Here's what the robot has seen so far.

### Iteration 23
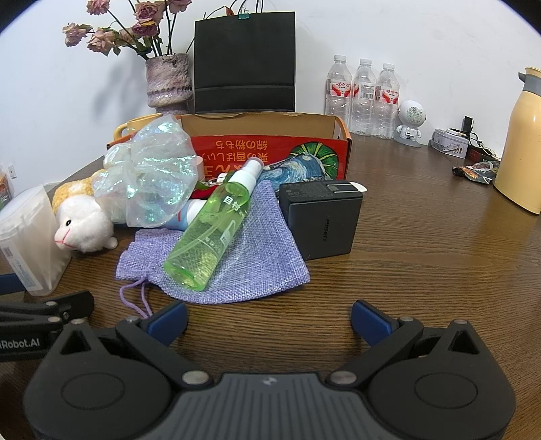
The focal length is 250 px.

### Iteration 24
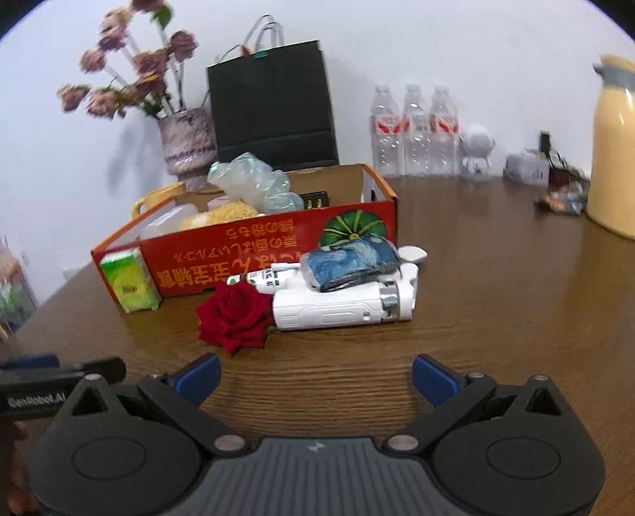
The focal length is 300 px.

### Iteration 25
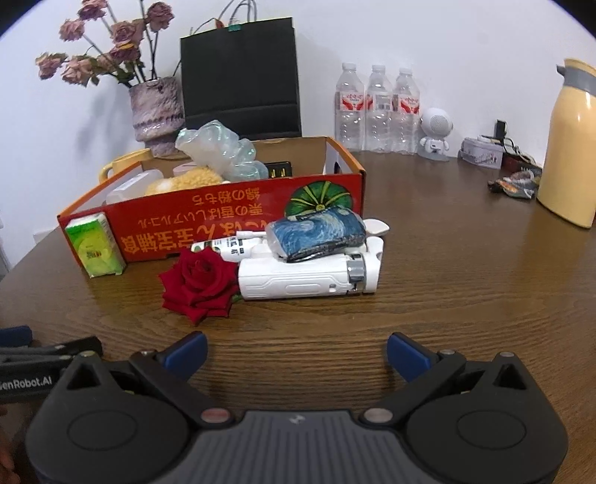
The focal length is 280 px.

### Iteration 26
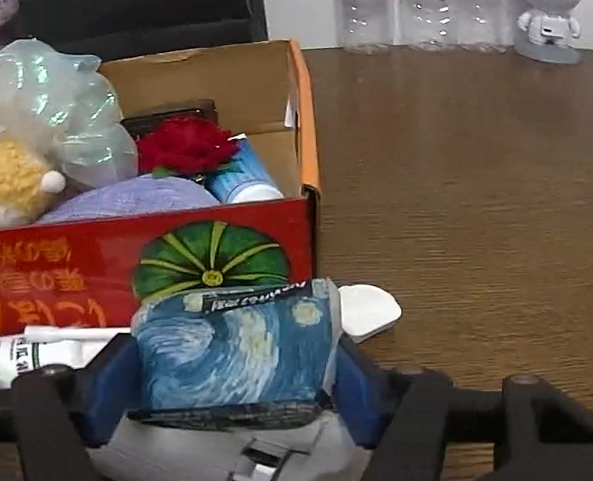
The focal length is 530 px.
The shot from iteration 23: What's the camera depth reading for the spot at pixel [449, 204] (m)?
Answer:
0.295m
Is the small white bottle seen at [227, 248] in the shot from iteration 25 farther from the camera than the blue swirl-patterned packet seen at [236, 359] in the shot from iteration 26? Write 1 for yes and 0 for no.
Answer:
1
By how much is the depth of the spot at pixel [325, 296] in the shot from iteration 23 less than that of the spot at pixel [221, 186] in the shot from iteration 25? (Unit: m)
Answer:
0.048m
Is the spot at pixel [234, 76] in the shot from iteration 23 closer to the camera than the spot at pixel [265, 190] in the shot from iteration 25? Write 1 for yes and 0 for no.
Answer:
0
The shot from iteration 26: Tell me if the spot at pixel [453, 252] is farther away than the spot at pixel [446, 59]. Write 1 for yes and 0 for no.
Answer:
0
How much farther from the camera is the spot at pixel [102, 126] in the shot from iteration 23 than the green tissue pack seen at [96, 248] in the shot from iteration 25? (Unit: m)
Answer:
0.493m
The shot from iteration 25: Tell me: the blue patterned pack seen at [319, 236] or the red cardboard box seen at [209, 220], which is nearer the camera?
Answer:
the blue patterned pack
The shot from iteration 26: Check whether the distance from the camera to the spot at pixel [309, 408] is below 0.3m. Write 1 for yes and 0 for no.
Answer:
1
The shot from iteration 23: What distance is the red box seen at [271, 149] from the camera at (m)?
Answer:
0.253m
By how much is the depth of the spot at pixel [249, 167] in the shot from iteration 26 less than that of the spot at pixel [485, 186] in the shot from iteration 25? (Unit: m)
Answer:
0.134m
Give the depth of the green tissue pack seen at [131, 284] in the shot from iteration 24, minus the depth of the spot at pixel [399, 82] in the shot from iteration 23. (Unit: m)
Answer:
-0.296m
